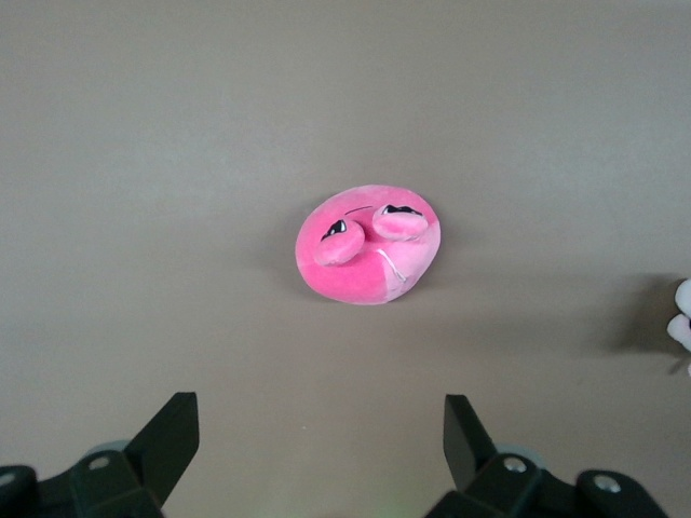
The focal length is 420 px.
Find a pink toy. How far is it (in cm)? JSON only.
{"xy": [365, 245], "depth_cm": 46.4}
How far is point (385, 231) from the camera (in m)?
0.448
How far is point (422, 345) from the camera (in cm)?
61.9
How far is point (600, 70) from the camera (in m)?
0.573
